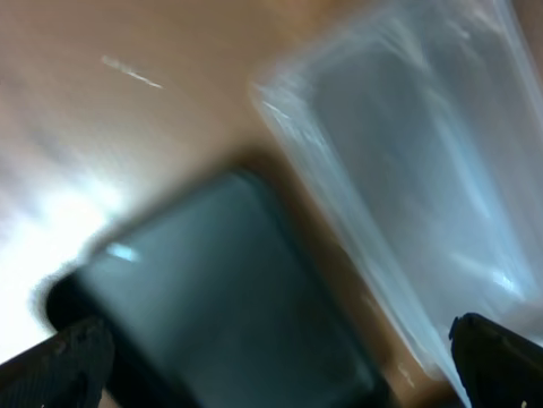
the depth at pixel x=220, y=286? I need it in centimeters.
About 32.4 centimeters
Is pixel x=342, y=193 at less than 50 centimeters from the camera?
Yes
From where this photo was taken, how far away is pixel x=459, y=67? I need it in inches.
About 12.4 inches
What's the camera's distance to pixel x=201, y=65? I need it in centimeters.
About 28.5 centimeters
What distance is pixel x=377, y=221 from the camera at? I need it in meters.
About 0.332 meters
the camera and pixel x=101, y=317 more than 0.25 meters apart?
Yes
